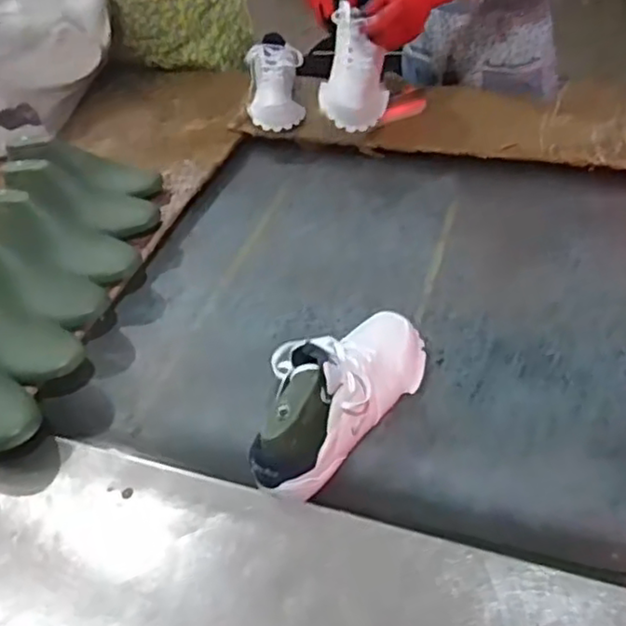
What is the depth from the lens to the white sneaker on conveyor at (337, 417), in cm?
78.6
